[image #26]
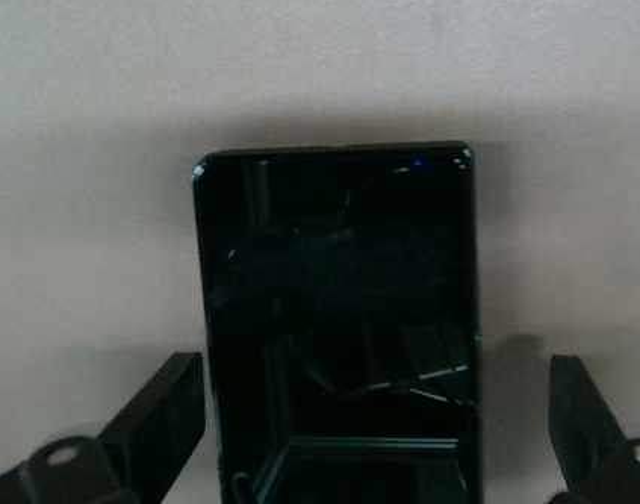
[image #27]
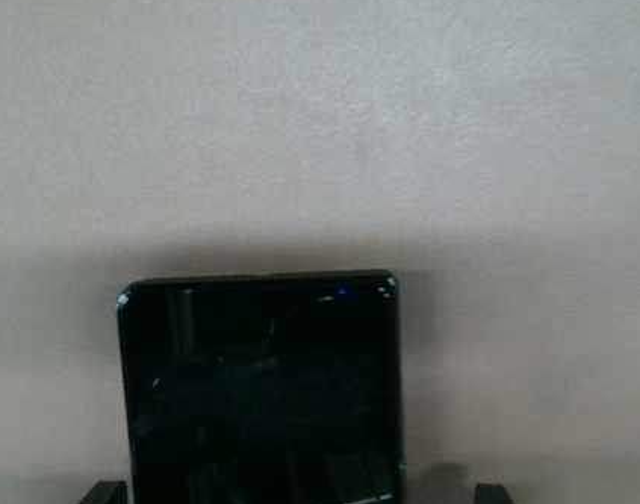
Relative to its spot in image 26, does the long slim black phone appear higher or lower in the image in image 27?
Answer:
Lower
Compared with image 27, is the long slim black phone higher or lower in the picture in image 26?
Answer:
Higher
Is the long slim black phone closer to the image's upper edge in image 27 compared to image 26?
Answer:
No
